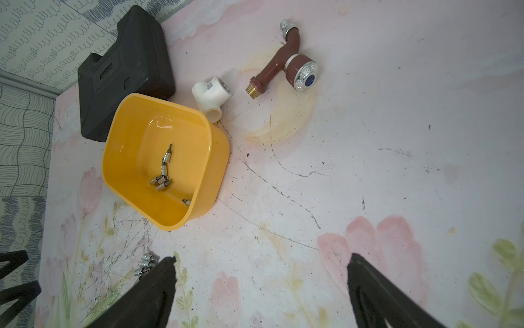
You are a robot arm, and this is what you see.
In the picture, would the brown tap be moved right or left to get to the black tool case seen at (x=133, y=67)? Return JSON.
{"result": "left"}
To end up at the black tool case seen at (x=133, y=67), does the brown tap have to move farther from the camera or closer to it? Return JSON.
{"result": "farther"}
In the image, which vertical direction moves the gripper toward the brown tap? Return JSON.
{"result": "up"}
